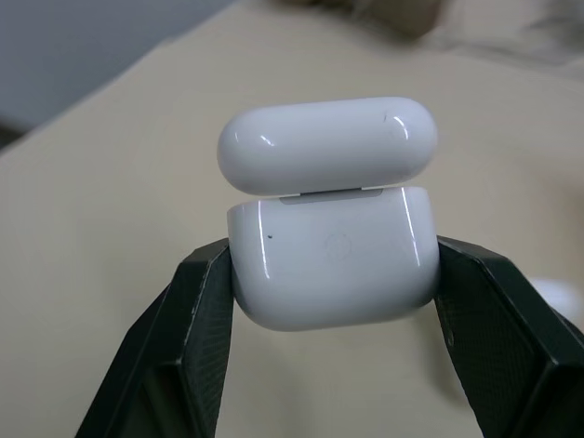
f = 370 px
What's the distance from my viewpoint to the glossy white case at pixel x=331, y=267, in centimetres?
8.4

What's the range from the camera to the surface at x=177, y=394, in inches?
2.4

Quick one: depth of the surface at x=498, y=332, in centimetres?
6.5

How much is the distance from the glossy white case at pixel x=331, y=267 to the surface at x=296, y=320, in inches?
0.6

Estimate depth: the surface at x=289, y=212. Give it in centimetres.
8.8

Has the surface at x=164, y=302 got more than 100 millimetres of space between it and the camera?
no

